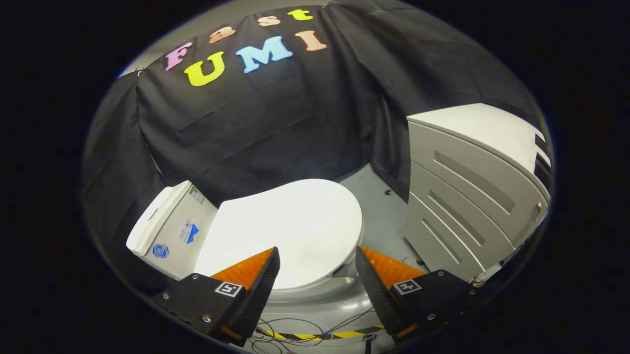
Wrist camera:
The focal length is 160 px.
Which is closer: the grey floor at 381,216, point 408,218? Point 408,218.
Estimate how far from the lens point 266,178 is. Approx. 112.9 cm.
Find the distance between the grey floor at 381,216 and point 225,115. Approx. 121.0 cm.
Point 400,223 vs point 243,223: is the first one farther from the camera? Reply YES or NO. YES.
